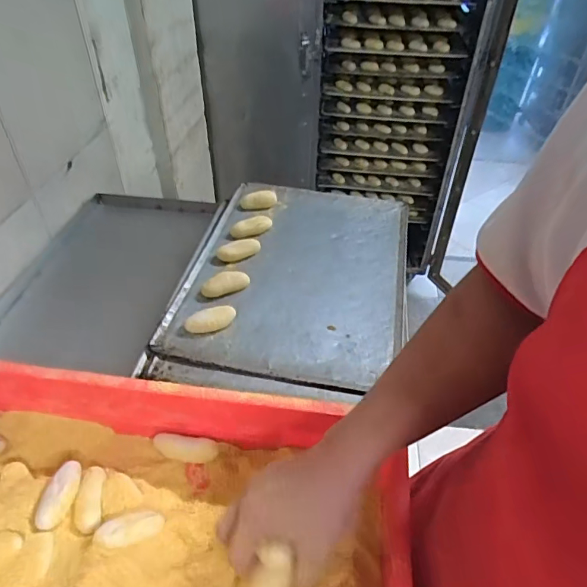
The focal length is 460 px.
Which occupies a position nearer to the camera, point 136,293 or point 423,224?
point 136,293

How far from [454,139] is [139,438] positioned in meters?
1.536

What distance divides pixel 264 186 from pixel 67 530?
0.654m

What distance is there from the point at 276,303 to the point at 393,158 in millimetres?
1360

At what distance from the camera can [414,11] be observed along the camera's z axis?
1.550 metres

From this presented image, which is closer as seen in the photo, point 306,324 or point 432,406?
point 432,406

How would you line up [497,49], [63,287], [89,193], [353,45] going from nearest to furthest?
[63,287]
[89,193]
[497,49]
[353,45]

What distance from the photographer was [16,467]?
0.517 m

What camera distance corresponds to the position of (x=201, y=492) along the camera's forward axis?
1.741 ft

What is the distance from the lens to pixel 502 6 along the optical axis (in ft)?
4.542

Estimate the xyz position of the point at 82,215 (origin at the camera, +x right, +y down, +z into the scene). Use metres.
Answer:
(-0.440, -0.163, 0.952)

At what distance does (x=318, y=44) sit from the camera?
1541mm

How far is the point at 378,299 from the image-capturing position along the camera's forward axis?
70.5 cm

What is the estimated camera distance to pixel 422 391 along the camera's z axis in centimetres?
38.8

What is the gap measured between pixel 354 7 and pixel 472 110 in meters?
0.532

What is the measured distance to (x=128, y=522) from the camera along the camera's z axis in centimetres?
44.8

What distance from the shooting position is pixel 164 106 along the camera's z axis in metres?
1.316

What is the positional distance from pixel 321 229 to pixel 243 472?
17.61 inches

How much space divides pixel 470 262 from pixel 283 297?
1958 millimetres

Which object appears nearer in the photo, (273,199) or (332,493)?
(332,493)

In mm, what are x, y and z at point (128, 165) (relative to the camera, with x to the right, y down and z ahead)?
(-418, -325, 1158)

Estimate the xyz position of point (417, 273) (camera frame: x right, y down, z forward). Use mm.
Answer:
(577, -95, 2116)

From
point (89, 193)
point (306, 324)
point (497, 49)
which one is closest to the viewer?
point (306, 324)
